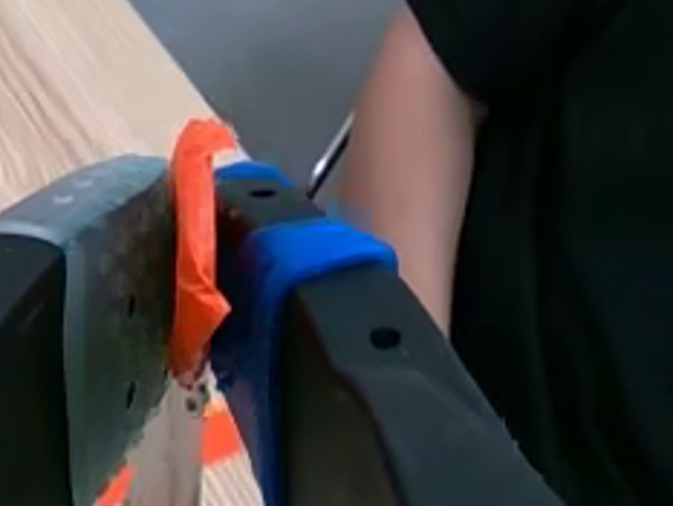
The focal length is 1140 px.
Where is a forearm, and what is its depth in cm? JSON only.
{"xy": [411, 134], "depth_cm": 71.2}
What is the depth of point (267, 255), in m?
0.103
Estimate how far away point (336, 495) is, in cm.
8.7
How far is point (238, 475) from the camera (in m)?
0.442
